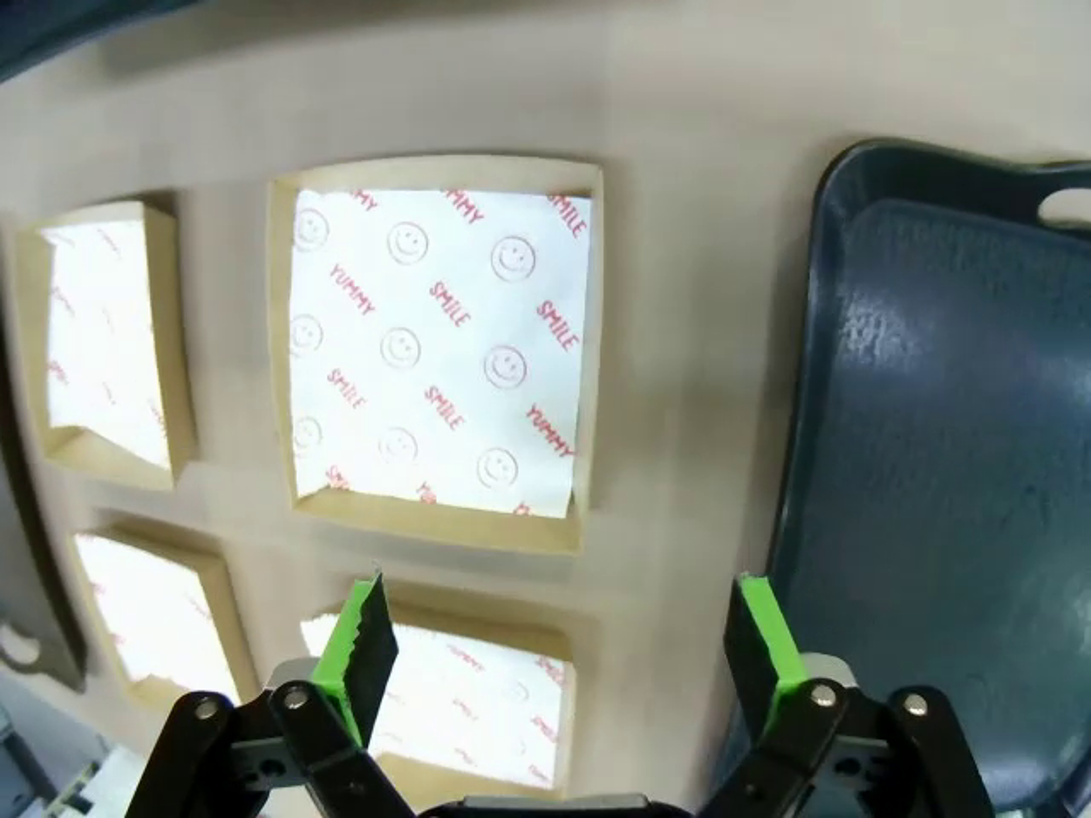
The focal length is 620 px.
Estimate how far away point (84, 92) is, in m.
0.24
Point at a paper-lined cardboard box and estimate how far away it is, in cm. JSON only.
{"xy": [418, 512], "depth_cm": 26.8}
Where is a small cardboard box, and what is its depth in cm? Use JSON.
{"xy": [498, 174], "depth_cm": 22.0}
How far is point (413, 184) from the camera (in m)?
0.23
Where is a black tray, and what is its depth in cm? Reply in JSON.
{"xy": [929, 563], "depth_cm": 23.5}
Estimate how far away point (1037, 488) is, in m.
0.21
